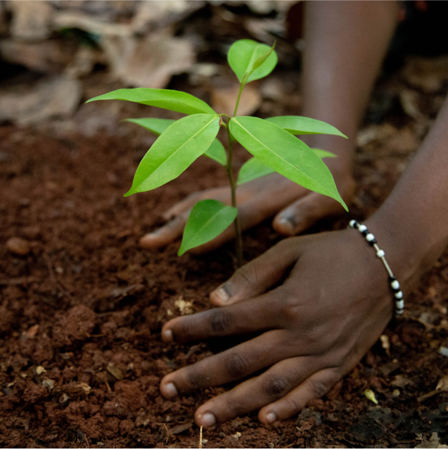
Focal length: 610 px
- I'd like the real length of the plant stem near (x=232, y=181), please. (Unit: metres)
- Approx. 0.15 m.
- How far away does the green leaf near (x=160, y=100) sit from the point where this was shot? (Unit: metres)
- Approx. 0.39 m.
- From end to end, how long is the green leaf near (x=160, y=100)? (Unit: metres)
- Approx. 0.08 m.
